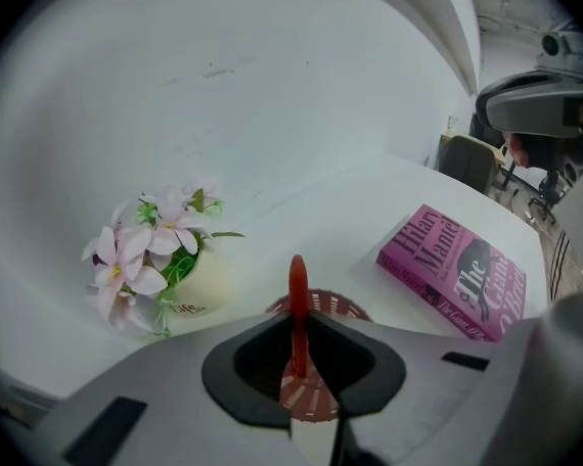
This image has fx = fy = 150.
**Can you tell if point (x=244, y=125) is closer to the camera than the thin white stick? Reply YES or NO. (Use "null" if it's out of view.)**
null

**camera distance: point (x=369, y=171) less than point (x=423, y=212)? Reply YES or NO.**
NO

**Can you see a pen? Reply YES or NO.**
YES

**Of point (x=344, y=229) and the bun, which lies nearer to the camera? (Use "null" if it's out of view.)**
null

